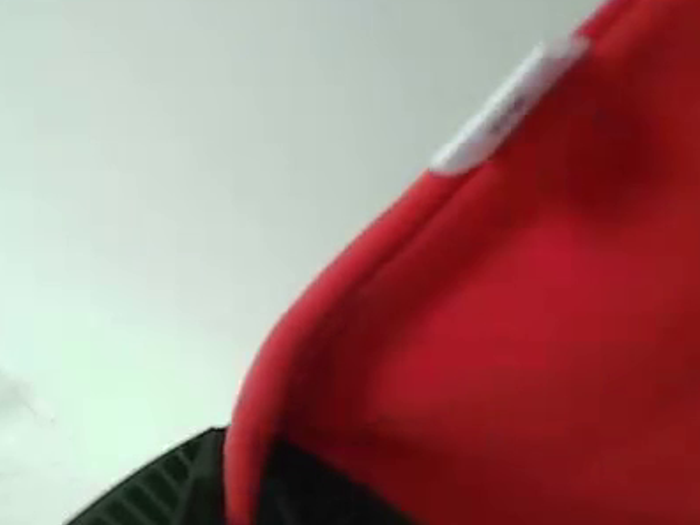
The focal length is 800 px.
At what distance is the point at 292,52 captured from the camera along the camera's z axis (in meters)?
0.439

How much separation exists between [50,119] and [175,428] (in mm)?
247

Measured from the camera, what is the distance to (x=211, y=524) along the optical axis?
11.9cm

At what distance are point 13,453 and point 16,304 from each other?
0.492 feet

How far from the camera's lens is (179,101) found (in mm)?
453

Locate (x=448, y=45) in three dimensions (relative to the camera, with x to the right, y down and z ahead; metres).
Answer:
(0.051, -0.115, 0.439)

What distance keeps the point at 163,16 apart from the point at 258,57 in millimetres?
57

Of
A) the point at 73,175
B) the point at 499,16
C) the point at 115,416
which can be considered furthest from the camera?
the point at 115,416

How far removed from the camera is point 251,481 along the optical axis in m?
0.122

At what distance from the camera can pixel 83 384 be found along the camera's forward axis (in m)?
0.565

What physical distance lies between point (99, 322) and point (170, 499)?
0.448 metres

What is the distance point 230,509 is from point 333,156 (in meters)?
0.363

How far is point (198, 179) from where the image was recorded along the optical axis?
47.7cm

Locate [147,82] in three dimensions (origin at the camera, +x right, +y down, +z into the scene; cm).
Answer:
(-11.4, -10.1, 45.0)

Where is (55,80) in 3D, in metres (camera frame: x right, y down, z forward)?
(-0.169, -0.105, 0.456)

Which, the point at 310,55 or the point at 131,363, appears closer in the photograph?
the point at 310,55

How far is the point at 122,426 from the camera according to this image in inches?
23.19

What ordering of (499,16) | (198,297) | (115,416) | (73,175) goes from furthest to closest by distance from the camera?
(115,416)
(198,297)
(73,175)
(499,16)

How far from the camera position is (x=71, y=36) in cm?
44.5

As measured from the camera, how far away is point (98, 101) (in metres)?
0.457

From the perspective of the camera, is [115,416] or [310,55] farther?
[115,416]

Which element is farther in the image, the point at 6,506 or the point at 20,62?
the point at 6,506

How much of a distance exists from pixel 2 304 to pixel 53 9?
203mm
